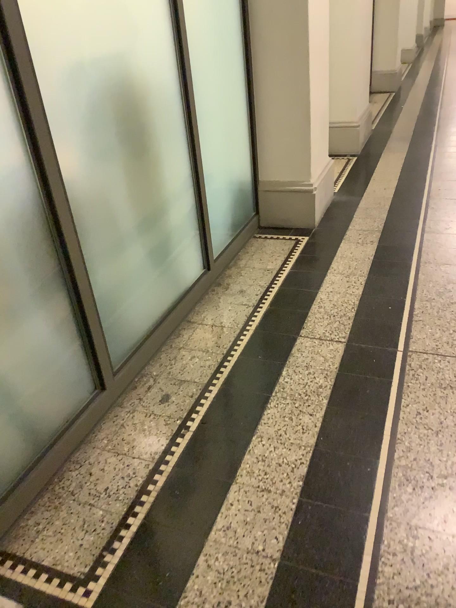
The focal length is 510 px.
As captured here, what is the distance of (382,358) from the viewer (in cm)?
198

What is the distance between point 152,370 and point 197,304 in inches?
20.9

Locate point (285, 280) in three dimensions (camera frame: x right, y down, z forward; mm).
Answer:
(303, -89, 2639)

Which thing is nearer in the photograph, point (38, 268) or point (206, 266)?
point (38, 268)

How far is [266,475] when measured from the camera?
154 centimetres

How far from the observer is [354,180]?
3959mm

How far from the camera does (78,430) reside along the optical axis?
1.71 m

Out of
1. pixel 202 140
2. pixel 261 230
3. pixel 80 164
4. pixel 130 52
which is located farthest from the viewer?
pixel 261 230

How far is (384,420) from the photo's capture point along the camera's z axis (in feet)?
5.54

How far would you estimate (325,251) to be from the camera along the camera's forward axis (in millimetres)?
2902

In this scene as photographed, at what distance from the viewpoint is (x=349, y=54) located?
14.1 ft

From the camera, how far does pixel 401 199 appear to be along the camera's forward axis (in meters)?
3.51

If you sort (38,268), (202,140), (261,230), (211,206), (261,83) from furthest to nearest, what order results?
(261,230) > (261,83) > (211,206) > (202,140) > (38,268)

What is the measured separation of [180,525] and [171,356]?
83 centimetres

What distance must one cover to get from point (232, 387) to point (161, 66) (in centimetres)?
131

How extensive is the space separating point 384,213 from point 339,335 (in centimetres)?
145

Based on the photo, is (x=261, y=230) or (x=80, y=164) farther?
(x=261, y=230)

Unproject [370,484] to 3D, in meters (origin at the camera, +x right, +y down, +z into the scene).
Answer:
(0.42, 0.55, 1.47)

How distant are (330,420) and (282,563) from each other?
540 millimetres

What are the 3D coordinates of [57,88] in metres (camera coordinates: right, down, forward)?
(-0.50, -0.61, 1.48)

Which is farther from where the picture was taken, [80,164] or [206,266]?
[206,266]

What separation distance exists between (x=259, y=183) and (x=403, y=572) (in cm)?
244

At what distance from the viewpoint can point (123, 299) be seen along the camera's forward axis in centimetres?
194
